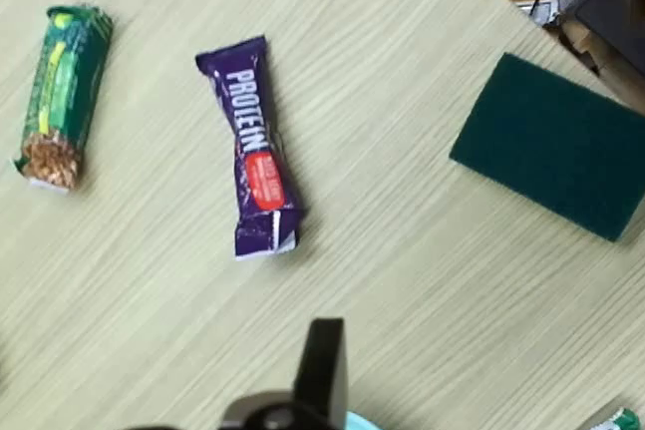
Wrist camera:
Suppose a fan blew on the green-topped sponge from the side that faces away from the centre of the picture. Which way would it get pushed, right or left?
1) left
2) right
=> 1) left
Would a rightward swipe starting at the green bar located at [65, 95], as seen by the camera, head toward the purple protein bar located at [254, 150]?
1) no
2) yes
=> 2) yes
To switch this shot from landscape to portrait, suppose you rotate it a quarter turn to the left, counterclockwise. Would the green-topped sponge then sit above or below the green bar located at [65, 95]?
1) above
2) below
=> 1) above
